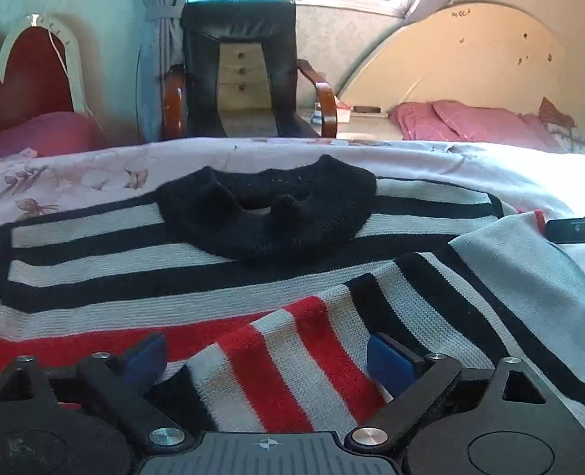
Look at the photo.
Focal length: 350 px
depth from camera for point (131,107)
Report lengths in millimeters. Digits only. 1365
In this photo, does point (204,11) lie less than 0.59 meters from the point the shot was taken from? No.
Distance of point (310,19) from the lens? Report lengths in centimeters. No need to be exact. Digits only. 133
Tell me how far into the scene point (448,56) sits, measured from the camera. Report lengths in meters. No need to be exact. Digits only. 1.45
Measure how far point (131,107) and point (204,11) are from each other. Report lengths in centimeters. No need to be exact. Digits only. 55
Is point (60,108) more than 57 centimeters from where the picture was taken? Yes.
